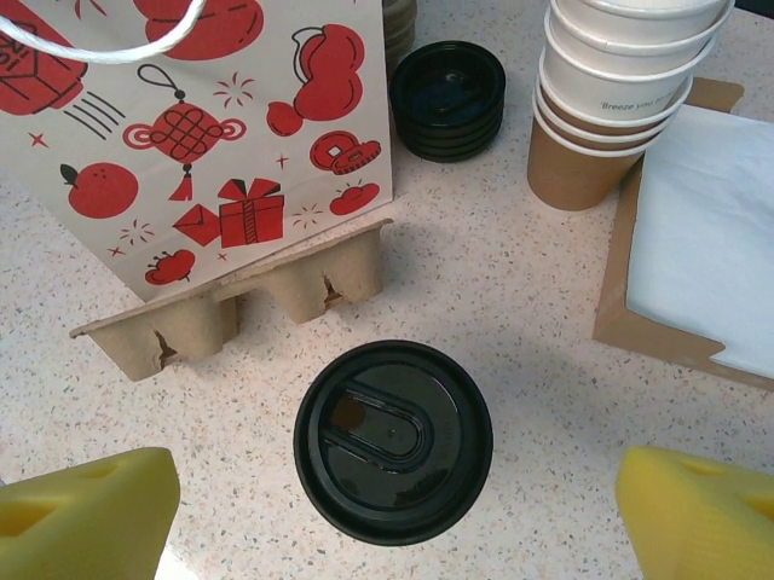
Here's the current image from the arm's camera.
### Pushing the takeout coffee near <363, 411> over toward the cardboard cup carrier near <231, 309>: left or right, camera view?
left

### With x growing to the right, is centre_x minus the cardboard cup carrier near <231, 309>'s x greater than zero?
yes

